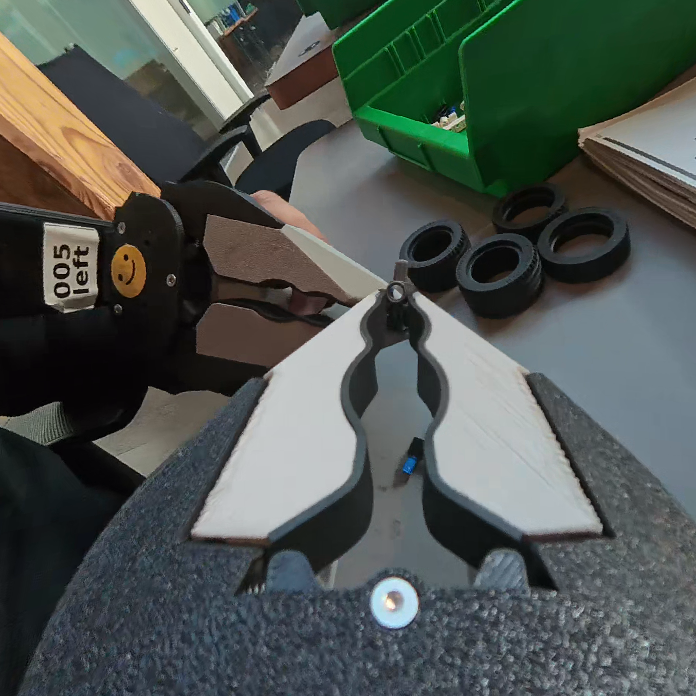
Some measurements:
(1) Which of the point at x=614, y=88 and the small black connector at x=395, y=296 is at the greater distance from the camera?
Solution: When the point at x=614, y=88 and the small black connector at x=395, y=296 are compared by camera distance, the farther is the point at x=614, y=88.
(2) What is the direct line distance between the point at x=471, y=501 and the small black connector at x=395, y=296? (in centimeters)
Solution: The actual distance between the point at x=471, y=501 and the small black connector at x=395, y=296 is close to 8.5 centimeters.
(3) Which is nearer to the camera, would you say: the grey table at x=653, y=432 or the point at x=186, y=30?
Solution: Of the point at x=186, y=30 and the grey table at x=653, y=432, the one nearer the lens is the grey table at x=653, y=432.
(4) If you measured from the camera, would the point at x=447, y=71 or the point at x=308, y=459 be closer?
Solution: From the camera's viewpoint, the closer of the point at x=447, y=71 and the point at x=308, y=459 is the point at x=308, y=459.
(5) Tell me how far into the scene the point at x=471, y=501 sits, measured from the camera. (in centimeters)
Solution: The point at x=471, y=501 lies at roughly 6.6 centimeters from the camera.
(6) Give me the direct distance from the grey table at x=653, y=432 to the point at x=690, y=264. (in centimeters)
Solution: The distance of the grey table at x=653, y=432 from the point at x=690, y=264 is about 8.4 centimeters.
(7) Measure the straight-line distance from the point at x=140, y=63 to the point at x=447, y=71. (in centimeters)
Solution: The 3D distance between the point at x=140, y=63 and the point at x=447, y=71 comes to 440.0 centimeters.
(8) Judging from the image, how far is the point at x=308, y=459 from the point at x=614, y=88? (in centimeters)
Solution: The distance from the point at x=308, y=459 to the point at x=614, y=88 is 28.6 centimeters.
